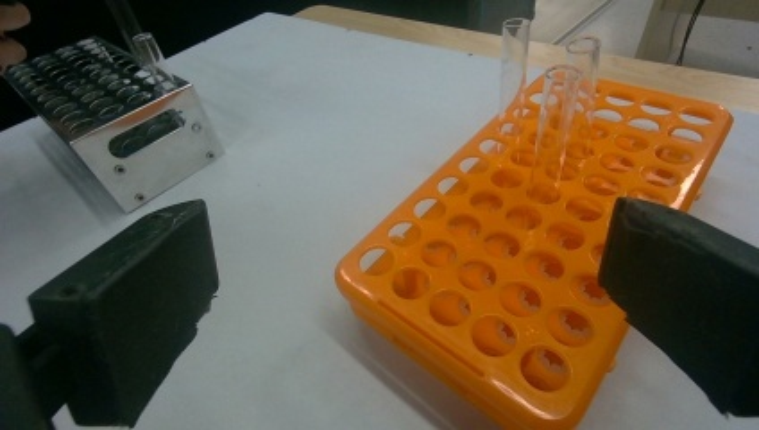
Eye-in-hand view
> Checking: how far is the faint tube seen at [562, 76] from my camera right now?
Roughly 173 mm from the viewpoint.
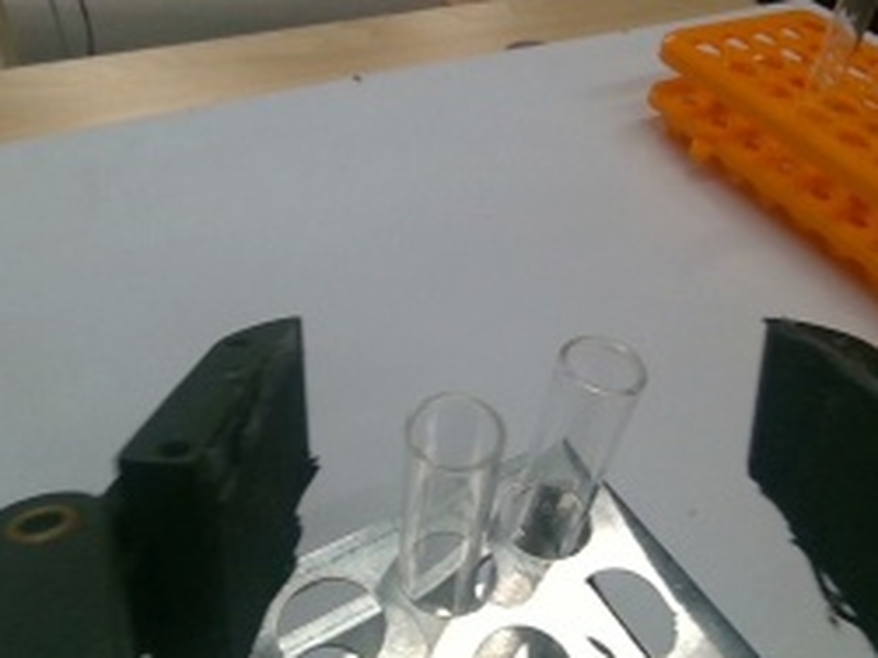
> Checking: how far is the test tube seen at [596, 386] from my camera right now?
Roughly 129 mm from the viewpoint.
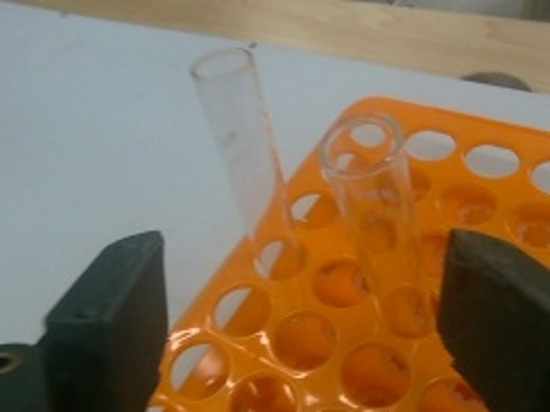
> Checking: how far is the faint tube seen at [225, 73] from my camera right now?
Roughly 113 mm from the viewpoint.
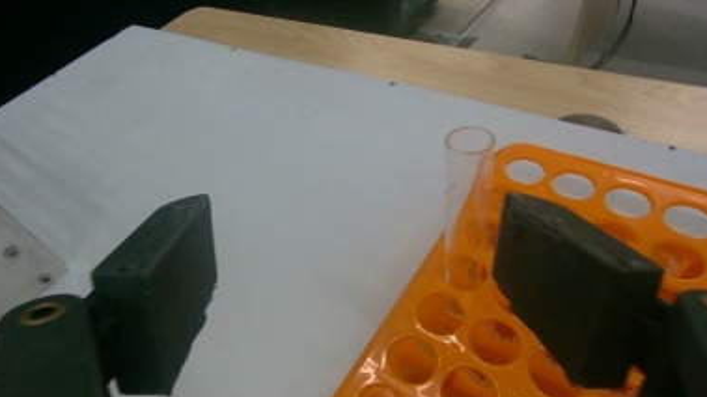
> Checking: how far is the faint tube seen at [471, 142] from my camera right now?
Roughly 131 mm from the viewpoint.
